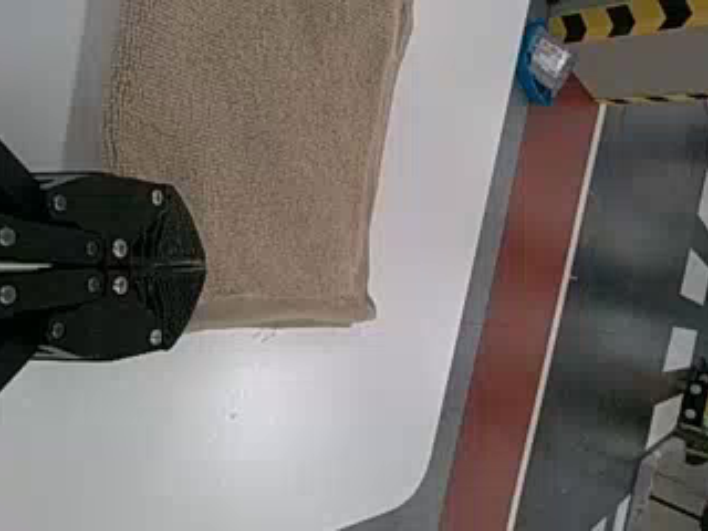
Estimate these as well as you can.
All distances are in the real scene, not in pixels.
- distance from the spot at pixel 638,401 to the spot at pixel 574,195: 3.22 metres.
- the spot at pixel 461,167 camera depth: 0.39 metres.
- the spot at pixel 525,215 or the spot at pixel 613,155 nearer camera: The spot at pixel 525,215.
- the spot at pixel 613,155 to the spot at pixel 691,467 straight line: 6.79 metres.
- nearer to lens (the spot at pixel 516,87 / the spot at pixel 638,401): The spot at pixel 516,87.
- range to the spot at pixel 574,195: 2.68 metres.
